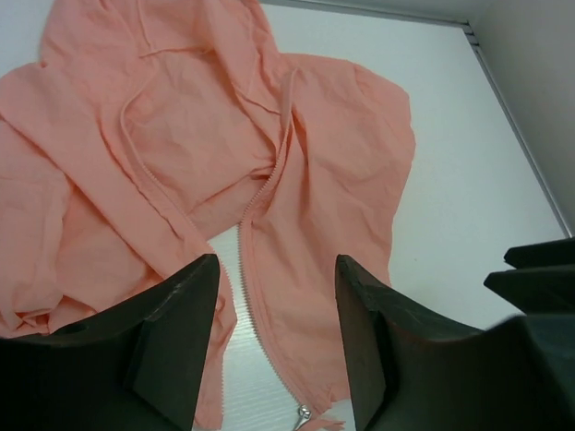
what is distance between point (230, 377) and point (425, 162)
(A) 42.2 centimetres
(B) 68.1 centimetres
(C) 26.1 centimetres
A
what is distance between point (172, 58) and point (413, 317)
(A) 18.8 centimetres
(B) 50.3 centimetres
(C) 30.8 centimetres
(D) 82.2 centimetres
B
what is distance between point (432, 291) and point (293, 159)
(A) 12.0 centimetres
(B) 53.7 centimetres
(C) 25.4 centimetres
C
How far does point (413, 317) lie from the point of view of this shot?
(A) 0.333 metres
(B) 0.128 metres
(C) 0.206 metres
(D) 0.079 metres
D
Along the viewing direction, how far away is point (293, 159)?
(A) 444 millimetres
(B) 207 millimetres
A
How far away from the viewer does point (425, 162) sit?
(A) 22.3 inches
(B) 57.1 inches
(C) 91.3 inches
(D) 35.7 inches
A
